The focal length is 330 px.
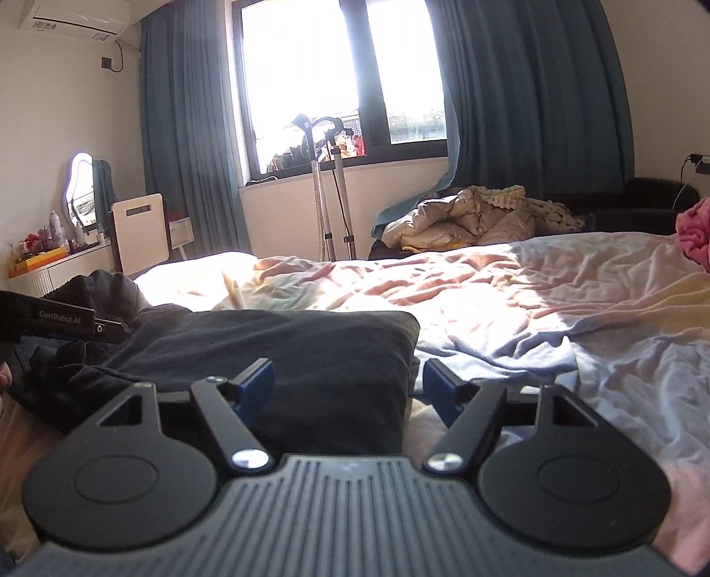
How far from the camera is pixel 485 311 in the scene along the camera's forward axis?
401mm

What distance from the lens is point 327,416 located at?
0.607ft

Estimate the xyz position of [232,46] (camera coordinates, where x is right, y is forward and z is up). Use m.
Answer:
(-0.768, 1.687, 1.587)

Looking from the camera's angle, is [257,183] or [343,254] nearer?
[343,254]

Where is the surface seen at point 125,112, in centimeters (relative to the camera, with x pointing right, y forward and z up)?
(-149.4, 162.9, 116.6)

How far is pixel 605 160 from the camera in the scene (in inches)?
54.06

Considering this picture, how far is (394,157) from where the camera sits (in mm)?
1759

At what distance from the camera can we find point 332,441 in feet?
0.56

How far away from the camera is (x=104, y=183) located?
4.913 ft

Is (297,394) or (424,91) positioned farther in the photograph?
(424,91)

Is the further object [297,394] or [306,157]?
[306,157]

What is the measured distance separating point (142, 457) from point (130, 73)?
8.576 ft

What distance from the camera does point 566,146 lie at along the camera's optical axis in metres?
1.41

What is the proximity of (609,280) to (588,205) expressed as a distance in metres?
1.40

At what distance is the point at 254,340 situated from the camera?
284mm

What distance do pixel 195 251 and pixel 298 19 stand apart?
1.71 m

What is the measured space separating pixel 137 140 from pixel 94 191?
22.90 inches

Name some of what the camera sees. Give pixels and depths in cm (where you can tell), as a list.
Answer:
- crumpled pastel sheet (554,289): 45.6 cm
- pink cloth (695,235)
